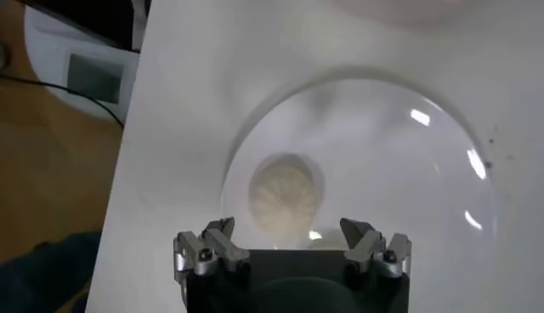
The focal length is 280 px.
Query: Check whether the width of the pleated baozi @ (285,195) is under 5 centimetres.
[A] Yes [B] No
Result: B
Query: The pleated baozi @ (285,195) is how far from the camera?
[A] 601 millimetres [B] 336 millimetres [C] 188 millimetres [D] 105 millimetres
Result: B
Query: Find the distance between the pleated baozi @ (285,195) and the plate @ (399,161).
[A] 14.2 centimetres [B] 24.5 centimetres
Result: A
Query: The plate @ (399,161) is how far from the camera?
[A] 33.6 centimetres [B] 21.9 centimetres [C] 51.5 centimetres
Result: A
